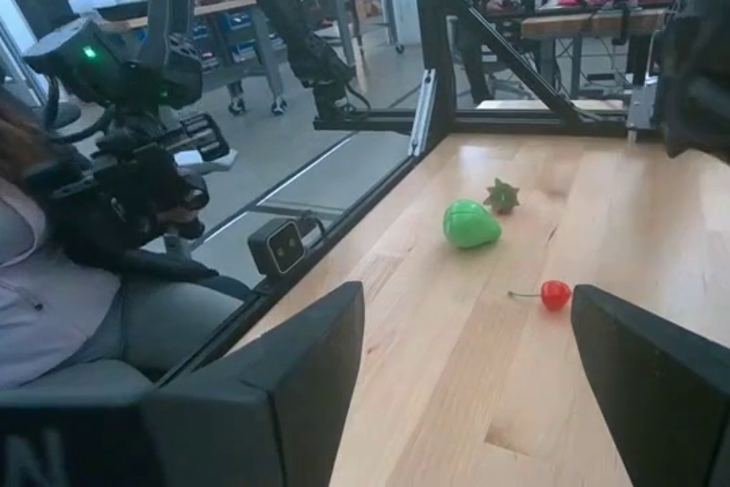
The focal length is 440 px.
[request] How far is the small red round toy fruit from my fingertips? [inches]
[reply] 10.7 in.
